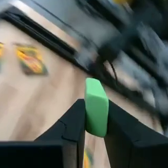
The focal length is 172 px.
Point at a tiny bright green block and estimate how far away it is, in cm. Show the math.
Position in the image: (96, 108)
Opposite edges: (85, 107), (108, 107)
Span in the image = 108 − 85 = 23 px
Real span ≈ 1.2 cm
Distance = focal length × real span / span in the image = 172 × 1.2 / 23 = 9.0 cm
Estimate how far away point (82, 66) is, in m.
0.624
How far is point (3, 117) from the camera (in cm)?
35.4
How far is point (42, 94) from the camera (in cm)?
45.3
